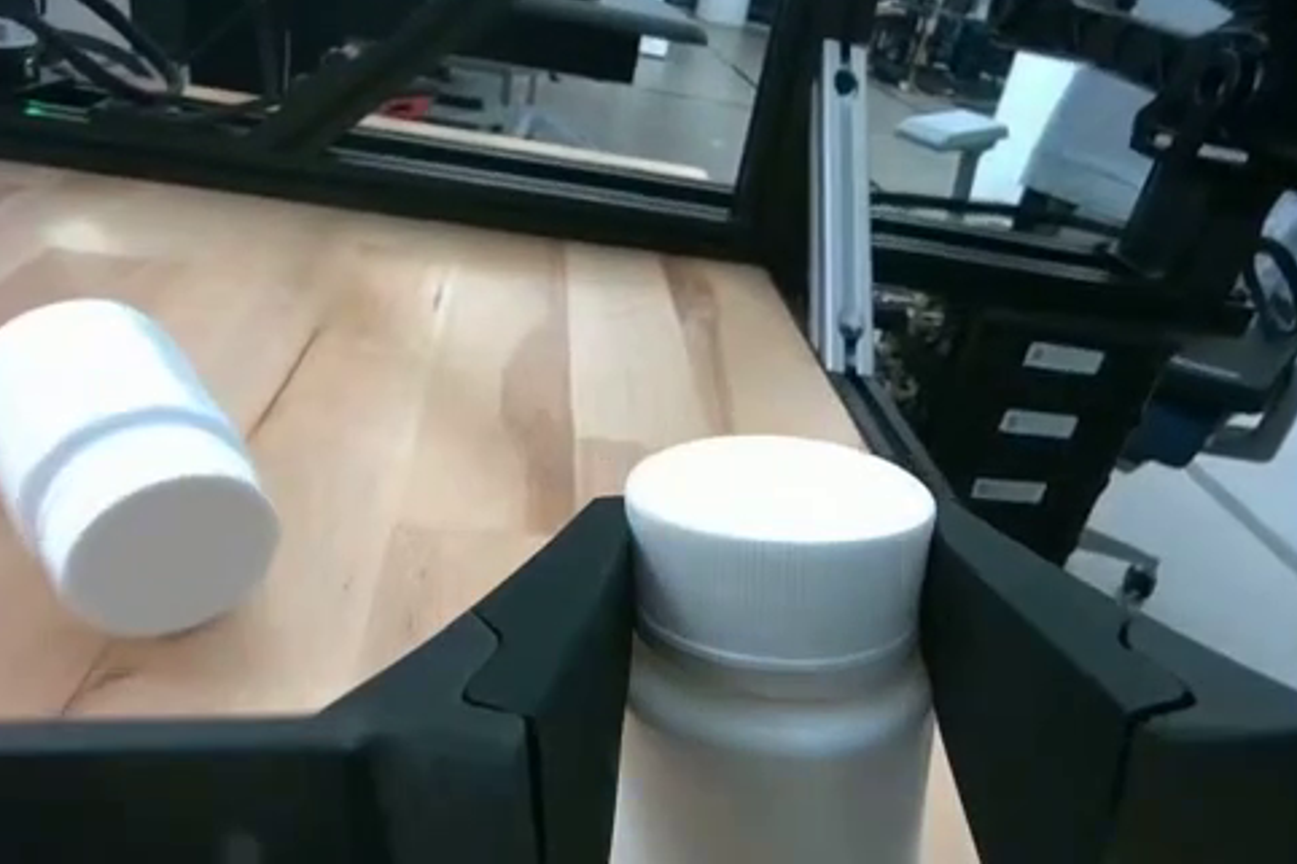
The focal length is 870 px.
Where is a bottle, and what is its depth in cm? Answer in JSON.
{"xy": [779, 701], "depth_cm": 8.8}
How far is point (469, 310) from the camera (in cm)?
31.9
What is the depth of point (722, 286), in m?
0.385
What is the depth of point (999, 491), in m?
0.481
